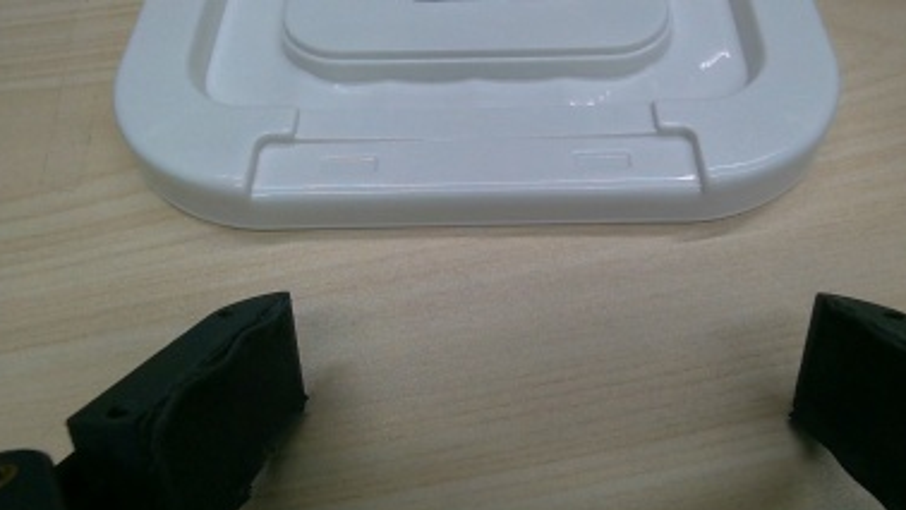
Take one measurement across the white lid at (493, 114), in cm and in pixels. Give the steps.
Physical span ≈ 15.7 cm
Endpoints: (118, 114), (830, 114)
Span in the image = 830 - 118 = 712 px
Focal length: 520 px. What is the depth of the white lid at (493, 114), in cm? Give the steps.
Distance from the camera = focal length * physical span / span in the image = 520 * 15.7 / 712 = 11.5 cm
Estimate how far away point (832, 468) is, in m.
0.09
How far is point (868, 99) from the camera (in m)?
0.13
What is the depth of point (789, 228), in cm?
11.6
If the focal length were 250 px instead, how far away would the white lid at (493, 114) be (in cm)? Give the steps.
Distance from the camera = focal length * physical span / span in the image = 250 * 15.7 / 712 = 5.5 cm
